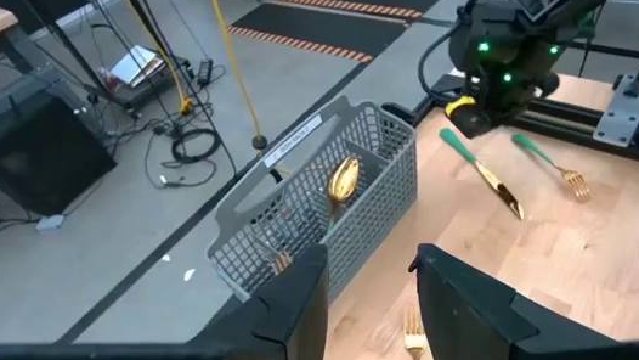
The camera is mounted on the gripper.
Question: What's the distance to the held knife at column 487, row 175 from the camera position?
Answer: 0.63 metres.

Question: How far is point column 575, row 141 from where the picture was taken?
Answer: 0.63 metres.

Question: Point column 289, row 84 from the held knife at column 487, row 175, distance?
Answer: 2.02 metres.

